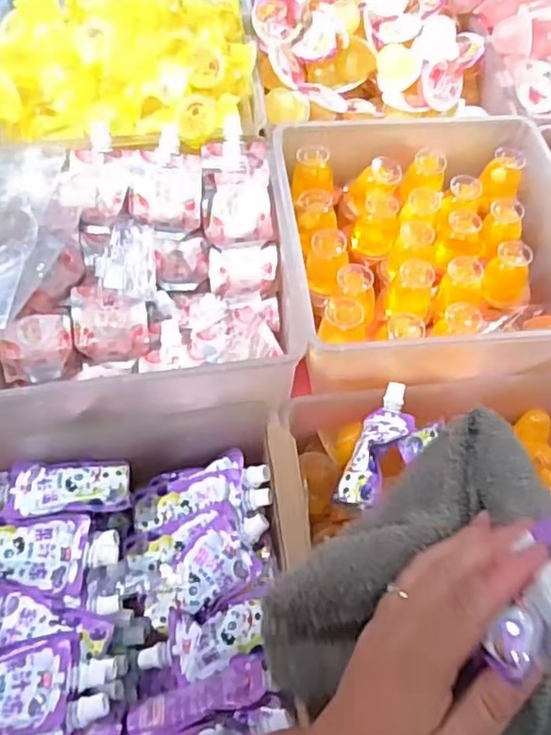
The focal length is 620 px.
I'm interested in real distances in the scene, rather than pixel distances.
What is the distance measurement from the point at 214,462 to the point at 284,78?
1.461 ft

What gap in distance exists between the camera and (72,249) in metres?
0.61

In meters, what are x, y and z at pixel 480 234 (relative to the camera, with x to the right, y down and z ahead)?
(0.223, -0.144, 0.660)

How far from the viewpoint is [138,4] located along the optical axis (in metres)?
0.68

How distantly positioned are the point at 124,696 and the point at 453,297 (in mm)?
461

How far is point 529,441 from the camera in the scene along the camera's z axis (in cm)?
60.7

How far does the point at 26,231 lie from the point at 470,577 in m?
0.47

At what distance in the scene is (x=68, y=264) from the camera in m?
0.60

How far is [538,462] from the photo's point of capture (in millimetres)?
601

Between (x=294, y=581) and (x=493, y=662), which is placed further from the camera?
(x=294, y=581)

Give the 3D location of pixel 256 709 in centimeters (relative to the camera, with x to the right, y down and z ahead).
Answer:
(-1.3, 25.0, 46.6)

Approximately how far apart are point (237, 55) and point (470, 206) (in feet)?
1.04

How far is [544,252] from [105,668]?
23.14 inches

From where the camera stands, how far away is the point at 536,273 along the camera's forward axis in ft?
2.25

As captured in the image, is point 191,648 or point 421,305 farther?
point 421,305

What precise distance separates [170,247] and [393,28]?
1.342 feet

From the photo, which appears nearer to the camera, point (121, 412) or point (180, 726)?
point (180, 726)

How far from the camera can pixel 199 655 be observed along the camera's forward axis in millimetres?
534

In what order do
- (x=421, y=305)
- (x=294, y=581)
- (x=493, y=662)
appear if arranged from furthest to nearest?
(x=421, y=305)
(x=294, y=581)
(x=493, y=662)

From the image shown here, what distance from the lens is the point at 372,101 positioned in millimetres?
804

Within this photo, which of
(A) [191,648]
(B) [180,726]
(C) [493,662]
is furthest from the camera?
(A) [191,648]

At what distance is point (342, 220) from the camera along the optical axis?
0.70m

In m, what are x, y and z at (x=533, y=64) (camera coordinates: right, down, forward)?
(0.302, -0.354, 0.702)
